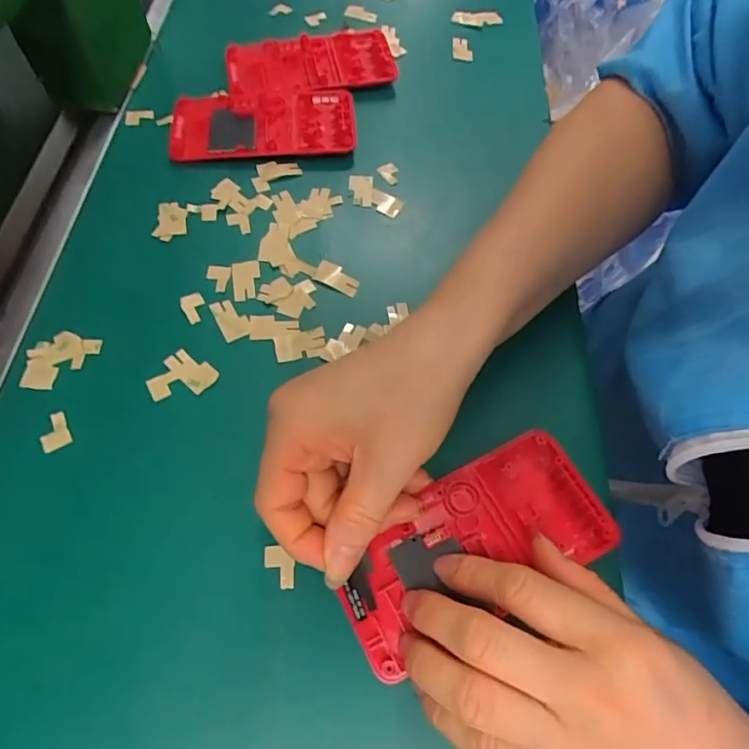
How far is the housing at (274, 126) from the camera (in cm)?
36.7
